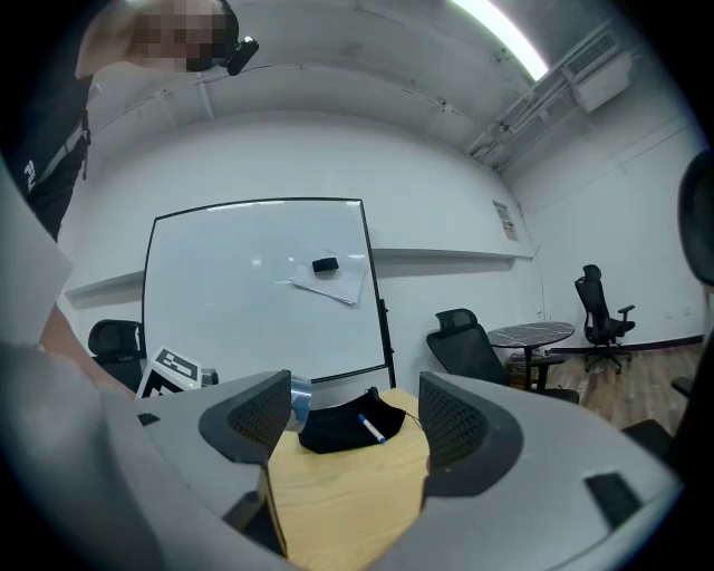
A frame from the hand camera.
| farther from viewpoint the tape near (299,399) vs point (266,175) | point (266,175) |
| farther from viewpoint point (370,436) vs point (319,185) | point (319,185) |
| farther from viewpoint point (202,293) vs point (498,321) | point (498,321) |
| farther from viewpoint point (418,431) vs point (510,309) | point (510,309) |
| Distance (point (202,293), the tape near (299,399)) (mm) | 679 |
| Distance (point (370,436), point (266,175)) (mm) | 1358 |
